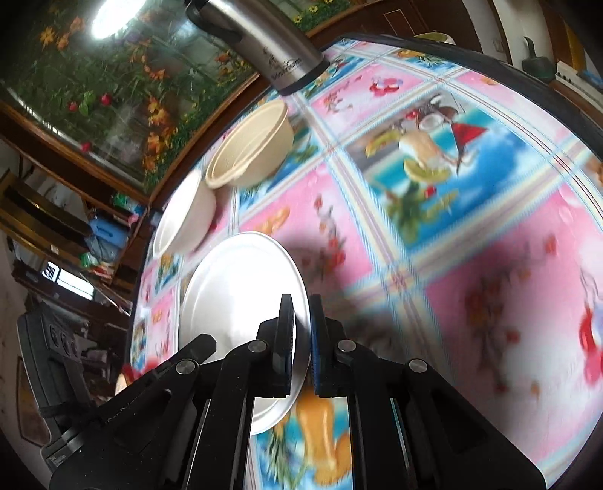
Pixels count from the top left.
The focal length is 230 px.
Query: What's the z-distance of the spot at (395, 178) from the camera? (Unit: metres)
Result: Roughly 0.154 metres.
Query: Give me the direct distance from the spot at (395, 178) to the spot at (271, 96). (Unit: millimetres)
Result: Roughly 429 millimetres.
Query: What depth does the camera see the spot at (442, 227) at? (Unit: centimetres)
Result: Roughly 11.7 centimetres.
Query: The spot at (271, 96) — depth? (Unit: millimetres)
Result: Roughly 443 millimetres.
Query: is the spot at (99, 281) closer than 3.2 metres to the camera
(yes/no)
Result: Yes.
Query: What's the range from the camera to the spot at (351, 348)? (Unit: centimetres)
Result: Roughly 7.6 centimetres.
